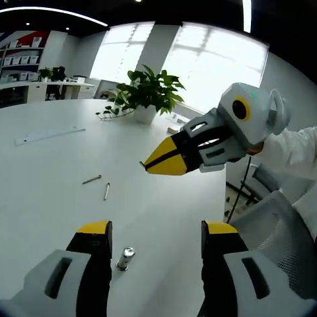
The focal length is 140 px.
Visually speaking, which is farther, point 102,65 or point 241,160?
point 102,65

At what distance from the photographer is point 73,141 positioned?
0.39m

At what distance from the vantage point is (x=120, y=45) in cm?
261.7

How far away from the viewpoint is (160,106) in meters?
0.74

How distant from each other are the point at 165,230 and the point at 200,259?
90 mm

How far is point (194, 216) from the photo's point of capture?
0.986 feet

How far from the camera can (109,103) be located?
1066mm

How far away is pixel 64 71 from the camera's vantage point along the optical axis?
11.559 feet

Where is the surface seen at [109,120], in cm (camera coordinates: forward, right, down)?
(69.4, -26.1, -20.7)

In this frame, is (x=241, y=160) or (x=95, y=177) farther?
(x=241, y=160)

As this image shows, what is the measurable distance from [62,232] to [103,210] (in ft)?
0.29

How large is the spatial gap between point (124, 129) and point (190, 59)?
2314mm

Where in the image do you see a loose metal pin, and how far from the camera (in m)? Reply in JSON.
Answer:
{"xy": [124, 257], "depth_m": 0.124}

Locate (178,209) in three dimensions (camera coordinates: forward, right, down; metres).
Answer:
(0.303, 0.047, 0.117)

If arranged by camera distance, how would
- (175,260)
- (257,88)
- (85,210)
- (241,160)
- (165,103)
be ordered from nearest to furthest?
(257,88), (175,260), (85,210), (165,103), (241,160)

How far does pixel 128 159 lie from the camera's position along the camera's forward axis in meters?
0.41

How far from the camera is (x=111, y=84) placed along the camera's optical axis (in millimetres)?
1794

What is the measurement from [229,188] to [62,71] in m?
4.49
